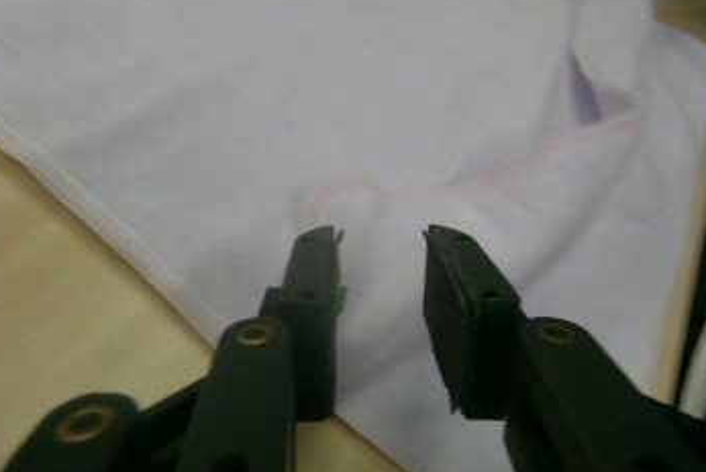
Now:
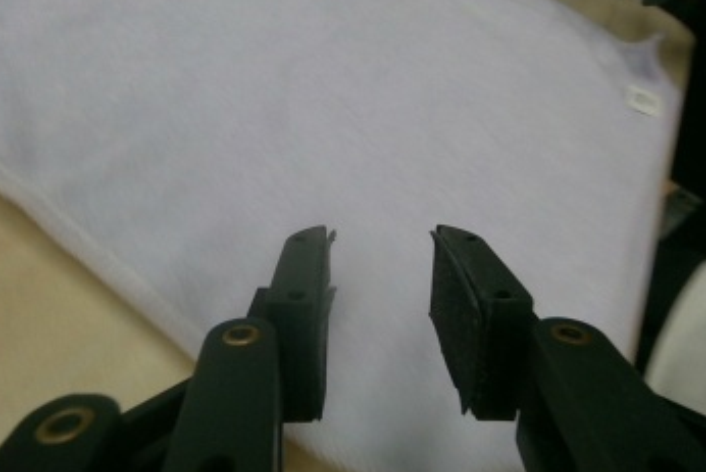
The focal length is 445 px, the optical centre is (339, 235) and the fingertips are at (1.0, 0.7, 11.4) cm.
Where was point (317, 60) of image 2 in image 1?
[334, 29]
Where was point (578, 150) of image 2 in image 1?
[614, 126]
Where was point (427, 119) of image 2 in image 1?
[450, 90]
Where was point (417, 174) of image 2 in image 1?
[440, 147]
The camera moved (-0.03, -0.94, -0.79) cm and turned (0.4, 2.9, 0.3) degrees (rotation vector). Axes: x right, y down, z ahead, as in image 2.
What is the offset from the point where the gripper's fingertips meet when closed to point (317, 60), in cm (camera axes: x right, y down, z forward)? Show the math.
In image 1: (334, 29)
Lens distortion: small
Without the rotation = (334, 29) rotated by (-0.4, -2.9, -0.3) degrees = (310, 32)
Parallax in y = 32 - 60 = -28 px
Pixels from centre = 32 - 235 = -203 px
Depth = (focal length * move down - pixels from centre * move ahead) / parallax = (445 * (-0.94) - (-203) * (-0.79)) / (-28) = (-418.3 - 160.37) / (-28) = -578.67 / (-28) = 20.7 cm
Right of the camera = (x - centre x) * depth / focal length = (317 - 339) * 20.7 / 445 = -1.0 cm
Down from the camera = (y - centre y) * depth / focal length = (60 - 235) * 20.7 / 445 = -8.1 cm
From the fingertips = (right, down, depth) - fingertips = (-1.0, -8.1, 20.7) - (1.0, 0.7, 11.4) = (-2.0, -8.8, 9.3) cm
Is that point where the fingertips would close? no
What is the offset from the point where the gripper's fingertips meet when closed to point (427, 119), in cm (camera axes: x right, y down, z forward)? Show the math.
In image 1: (450, 90)
Lens distortion: small
Without the rotation = (450, 90) rotated by (-0.4, -2.9, -0.3) degrees = (425, 95)
Parallax in y = 95 - 119 = -24 px
Pixels from centre = 95 - 235 = -140 px
Depth = (focal length * move down - pixels from centre * move ahead) / parallax = (445 * (-0.94) - (-140) * (-0.79)) / (-24) = (-418.3 - 110.6) / (-24) = -528.9 / (-24) = 22.0 cm
Right of the camera = (x - centre x) * depth / focal length = (427 - 339) * 22.0 / 445 = 4.4 cm
Down from the camera = (y - centre y) * depth / focal length = (119 - 235) * 22.0 / 445 = -5.7 cm
From the fingertips = (right, down, depth) - fingertips = (4.4, -5.7, 22.0) - (1.0, 0.7, 11.4) = (3.4, -6.4, 10.6) cm
Is that point where the fingertips would close? no
